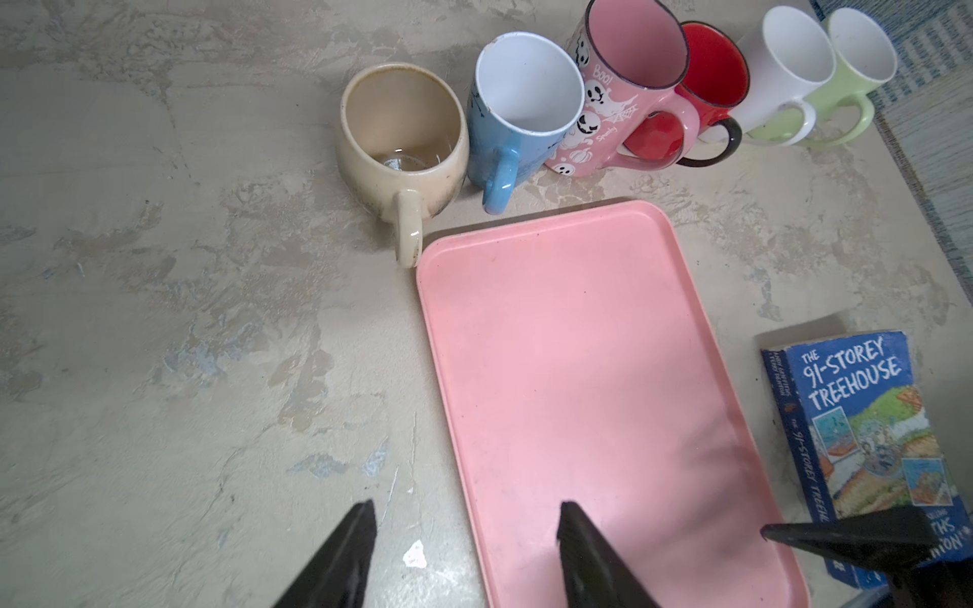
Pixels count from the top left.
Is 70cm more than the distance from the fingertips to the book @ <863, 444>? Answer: yep
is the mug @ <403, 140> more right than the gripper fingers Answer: nope
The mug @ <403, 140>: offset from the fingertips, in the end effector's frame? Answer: left by 5.3cm / up by 6.5cm / forward by 27.3cm
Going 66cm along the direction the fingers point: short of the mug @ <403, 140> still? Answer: nope
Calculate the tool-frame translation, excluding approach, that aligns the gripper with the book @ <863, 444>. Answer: right by 37.6cm / down by 17.4cm
